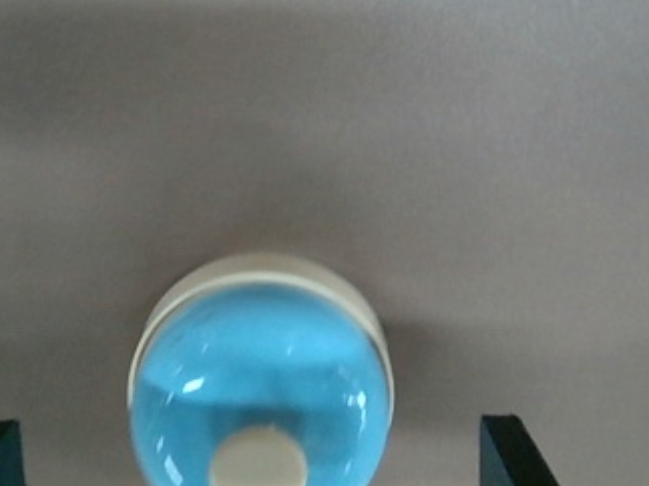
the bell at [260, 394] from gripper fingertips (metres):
0.009
